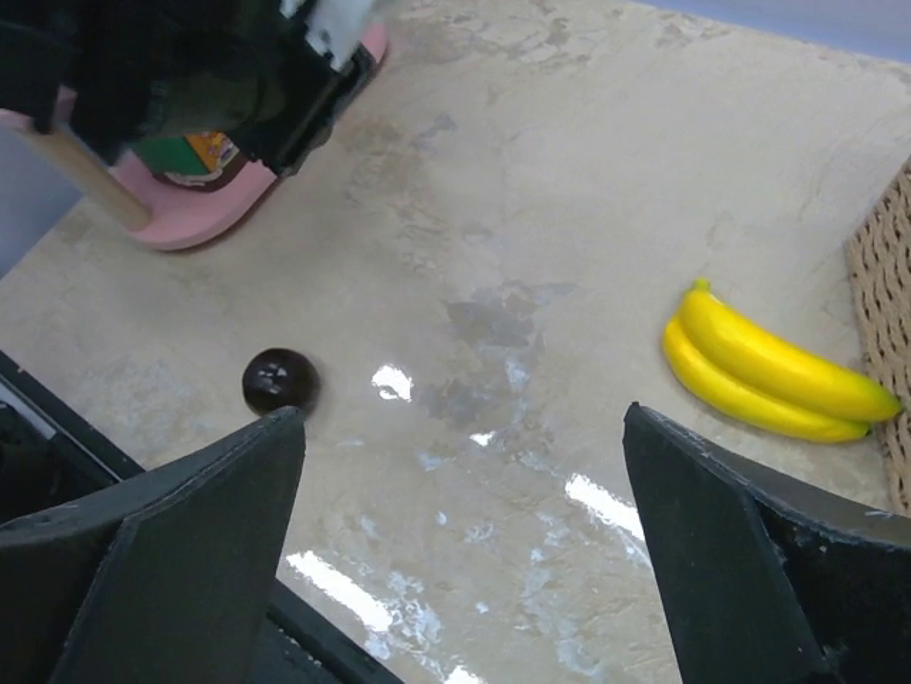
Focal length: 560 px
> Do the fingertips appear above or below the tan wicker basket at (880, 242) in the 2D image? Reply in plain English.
In the 2D image, the fingertips are below the tan wicker basket at (880, 242).
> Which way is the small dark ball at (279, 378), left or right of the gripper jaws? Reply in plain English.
In this image, the small dark ball at (279, 378) sits on the gripper's left.
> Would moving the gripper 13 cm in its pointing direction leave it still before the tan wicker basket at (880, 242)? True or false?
true
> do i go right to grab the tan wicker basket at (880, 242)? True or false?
true
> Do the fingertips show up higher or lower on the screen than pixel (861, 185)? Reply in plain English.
The fingertips are lower in the picture.
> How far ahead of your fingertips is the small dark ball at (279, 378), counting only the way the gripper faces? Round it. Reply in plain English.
Moving straight along its axis, the tool tip reaches the level of the small dark ball at (279, 378) after 0.19 m.
